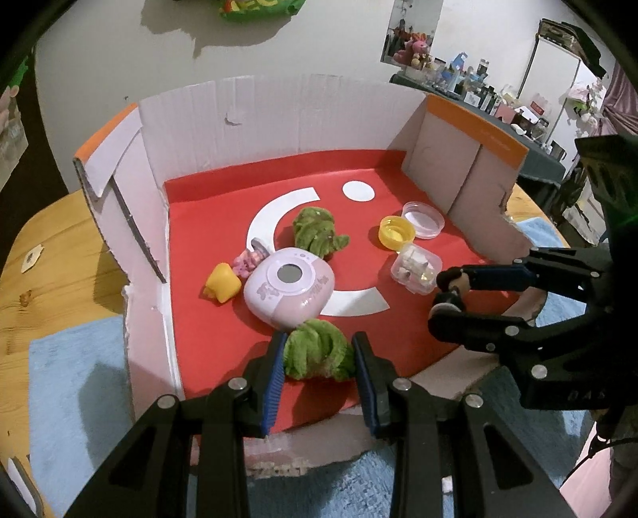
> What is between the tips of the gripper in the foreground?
A crinkled green object
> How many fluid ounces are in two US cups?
Two US cups hold 16 US fluid ounces.
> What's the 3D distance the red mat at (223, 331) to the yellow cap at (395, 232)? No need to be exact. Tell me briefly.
Roughly 148 mm in a straight line.
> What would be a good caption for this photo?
Robot grippers reaching into a box of small toys
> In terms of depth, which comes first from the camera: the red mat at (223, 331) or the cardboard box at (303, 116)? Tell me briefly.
Closer: the red mat
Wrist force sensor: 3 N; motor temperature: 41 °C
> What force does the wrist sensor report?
3 N
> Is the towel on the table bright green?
No, it's blue.
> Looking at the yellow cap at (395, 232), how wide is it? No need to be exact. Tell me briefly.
Looks like 30 mm.
